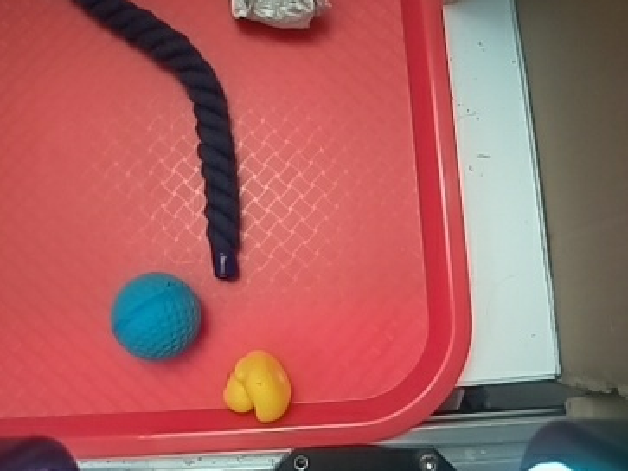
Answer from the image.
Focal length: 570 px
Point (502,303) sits 12.2in from the camera.
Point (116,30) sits 12.5in from the camera.
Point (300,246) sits 12.2in from the camera.
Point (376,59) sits 12.8in from the camera.
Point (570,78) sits 10.7in from the camera.
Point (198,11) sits 12.8in from the camera.
